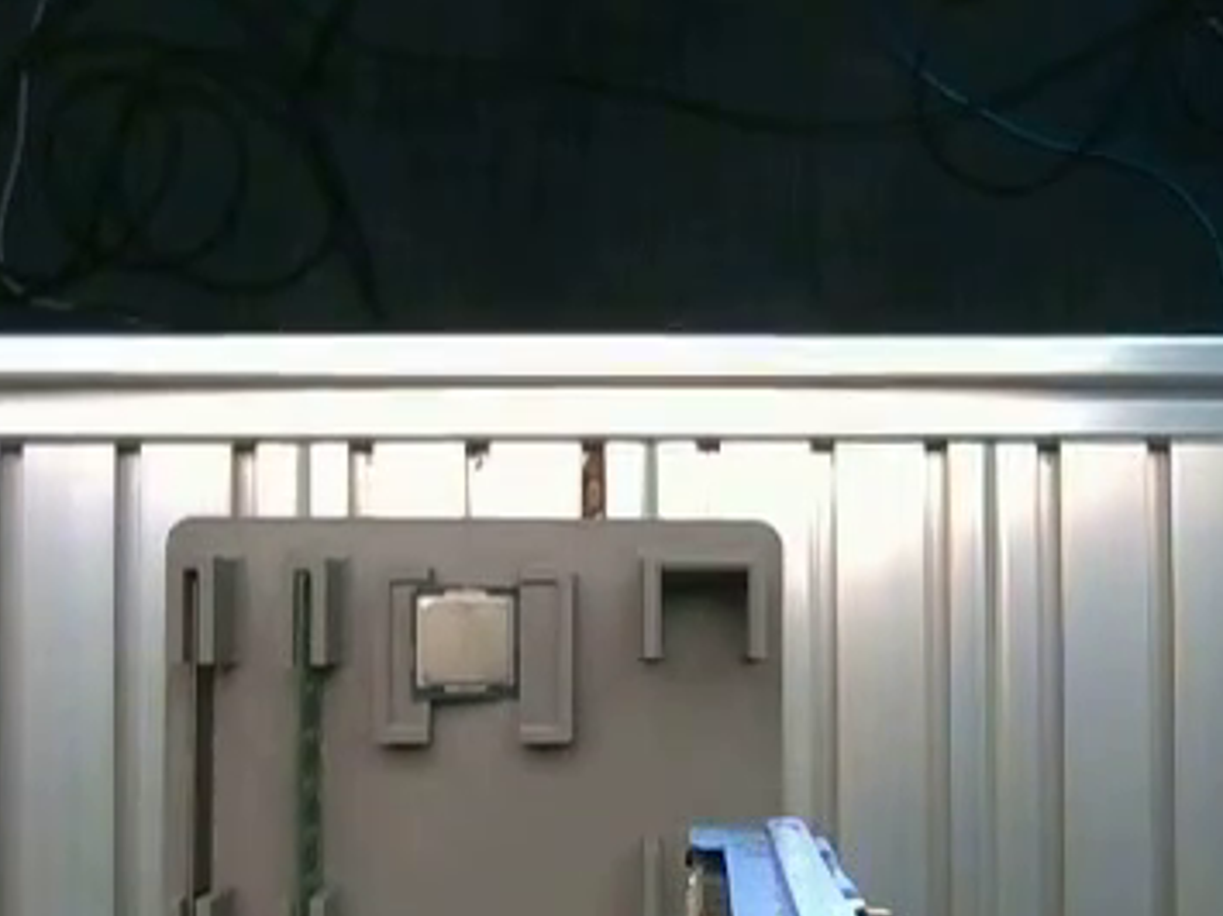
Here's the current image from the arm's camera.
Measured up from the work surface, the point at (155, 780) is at 0.0 cm.
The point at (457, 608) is 1.7 cm above the work surface.
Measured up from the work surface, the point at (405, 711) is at 1.6 cm.
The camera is 47.2 cm above the work surface.
